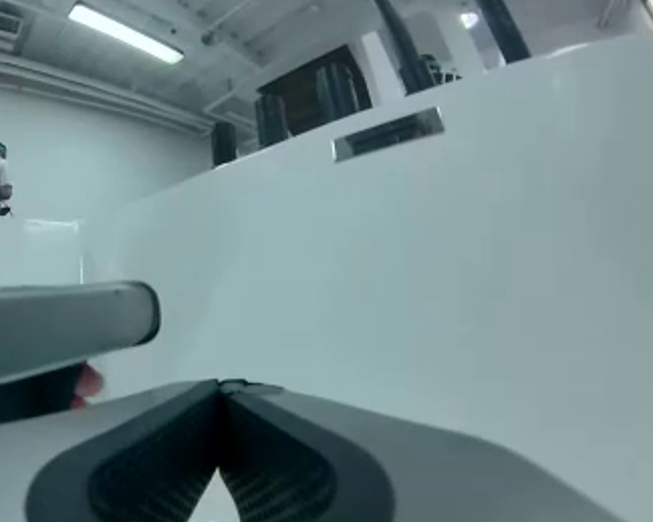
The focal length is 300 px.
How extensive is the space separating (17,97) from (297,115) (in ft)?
11.486

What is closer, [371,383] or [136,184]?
[371,383]

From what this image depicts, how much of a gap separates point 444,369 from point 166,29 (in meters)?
3.438

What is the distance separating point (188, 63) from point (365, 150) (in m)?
3.637

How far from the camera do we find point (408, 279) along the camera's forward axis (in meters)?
0.289

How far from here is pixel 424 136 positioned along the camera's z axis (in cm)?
27.7

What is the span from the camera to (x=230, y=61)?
3.020 m

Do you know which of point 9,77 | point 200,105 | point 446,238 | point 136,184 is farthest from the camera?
point 200,105

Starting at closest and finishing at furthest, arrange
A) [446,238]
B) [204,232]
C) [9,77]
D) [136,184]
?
[446,238]
[204,232]
[9,77]
[136,184]

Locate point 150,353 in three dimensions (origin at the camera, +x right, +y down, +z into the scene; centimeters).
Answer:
(-28.3, 16.5, 44.3)

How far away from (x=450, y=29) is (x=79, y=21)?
3.148 meters

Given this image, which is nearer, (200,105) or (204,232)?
(204,232)

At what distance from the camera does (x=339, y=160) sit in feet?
1.030

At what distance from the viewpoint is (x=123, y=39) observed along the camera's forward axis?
1.806 metres

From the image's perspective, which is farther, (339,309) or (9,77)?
(9,77)

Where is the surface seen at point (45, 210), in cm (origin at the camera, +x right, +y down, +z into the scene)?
(-268.7, -45.7, 208.3)

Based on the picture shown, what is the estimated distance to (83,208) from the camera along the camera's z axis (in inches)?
97.05

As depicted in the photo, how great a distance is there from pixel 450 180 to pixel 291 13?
330.8 centimetres

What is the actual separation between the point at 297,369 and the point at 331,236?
15.2cm

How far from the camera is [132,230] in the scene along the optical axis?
0.481 meters

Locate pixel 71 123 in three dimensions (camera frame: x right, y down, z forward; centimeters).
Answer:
(-269.3, -152.0, 231.3)

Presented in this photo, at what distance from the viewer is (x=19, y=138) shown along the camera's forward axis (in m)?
1.792

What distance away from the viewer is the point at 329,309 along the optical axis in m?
0.324
